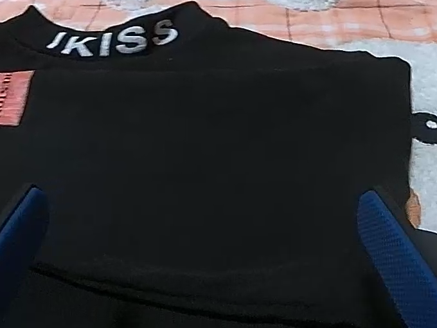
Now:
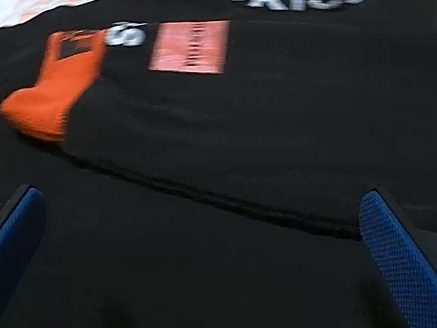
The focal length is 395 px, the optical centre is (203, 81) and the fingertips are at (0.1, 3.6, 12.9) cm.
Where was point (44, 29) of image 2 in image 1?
out of view
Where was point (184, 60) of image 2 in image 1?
out of view
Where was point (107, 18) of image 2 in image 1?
out of view
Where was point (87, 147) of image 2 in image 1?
out of view
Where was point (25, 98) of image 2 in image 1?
out of view
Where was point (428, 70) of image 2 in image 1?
[219, 117]
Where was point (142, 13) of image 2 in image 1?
out of view
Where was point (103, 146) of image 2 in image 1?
out of view
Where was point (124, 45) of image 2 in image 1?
out of view
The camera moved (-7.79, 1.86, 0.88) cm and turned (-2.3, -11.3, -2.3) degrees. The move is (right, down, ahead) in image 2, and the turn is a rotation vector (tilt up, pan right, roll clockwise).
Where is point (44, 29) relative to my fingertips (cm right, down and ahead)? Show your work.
In image 1: out of view, so can't triangulate
Estimated depth ≈ 29.1 cm
Right of the camera ≈ -12.5 cm
Down from the camera ≈ -4.1 cm
From the fingertips = (right, down, depth) - fingertips = (-12.5, -4.1, 29.1) - (0.1, 3.6, 12.9) = (-12.6, -7.7, 16.2) cm
Would the fingertips close on that exact spot? no
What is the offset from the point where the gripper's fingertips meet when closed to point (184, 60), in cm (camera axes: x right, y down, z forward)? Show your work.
In image 1: out of view, so can't triangulate
Estimated depth ≈ 24.0 cm
Right of the camera = (x - centre x) · depth / focal length = (184 - 203) · 24.0 / 395 = -1.2 cm
Down from the camera = (y - centre y) · depth / focal length = (60 - 81) · 24.0 / 395 = -1.3 cm
From the fingertips = (right, down, depth) - fingertips = (-1.2, -1.3, 24.0) - (0.1, 3.6, 12.9) = (-1.3, -4.9, 11.1) cm
Would the fingertips close on that exact spot? no
